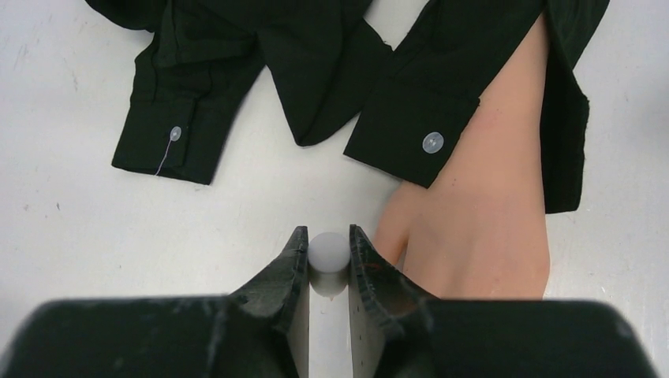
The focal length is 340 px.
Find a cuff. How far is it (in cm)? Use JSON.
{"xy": [414, 118], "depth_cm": 18.7}
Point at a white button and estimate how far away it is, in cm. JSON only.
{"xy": [433, 142], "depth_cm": 17.8}
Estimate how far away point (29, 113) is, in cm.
31.9
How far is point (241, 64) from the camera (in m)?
0.25
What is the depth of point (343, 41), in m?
0.22
